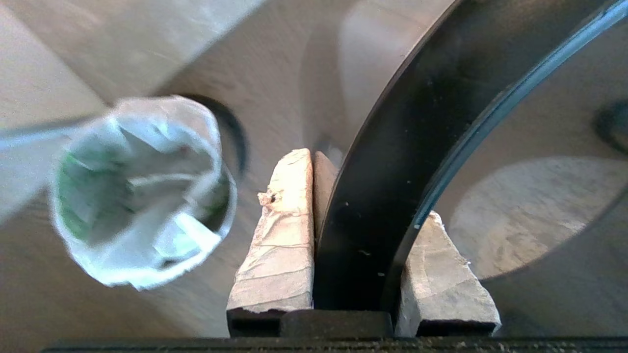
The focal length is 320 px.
estimated depth of the surface at (243, 95) = 0.677 meters
estimated depth of the surface at (258, 167) = 0.712 meters
estimated depth of the surface at (264, 175) = 0.716 meters
estimated depth of the surface at (292, 59) = 0.684 meters
estimated depth of the surface at (140, 58) = 0.613 meters
estimated depth of the surface at (96, 257) = 0.388 meters
depth at the surface at (48, 223) = 0.629 meters
d(the surface at (264, 175), the surface at (243, 95)) = 0.179 meters
